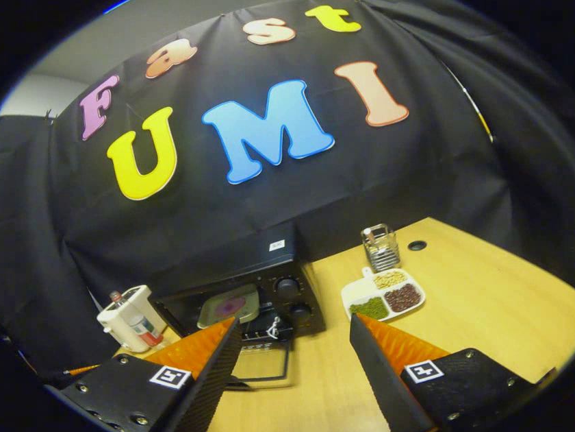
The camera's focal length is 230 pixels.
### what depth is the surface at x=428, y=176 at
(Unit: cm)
61.9 centimetres or so.

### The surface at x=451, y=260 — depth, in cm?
The surface at x=451, y=260 sits about 41.8 centimetres away.

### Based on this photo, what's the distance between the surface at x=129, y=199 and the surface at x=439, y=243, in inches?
About 42.8 inches.

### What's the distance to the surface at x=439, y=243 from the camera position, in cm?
Roughly 51.3 centimetres.

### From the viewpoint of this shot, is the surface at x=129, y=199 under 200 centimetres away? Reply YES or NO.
YES.

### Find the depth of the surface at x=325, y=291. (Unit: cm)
About 53.5 centimetres from the camera.

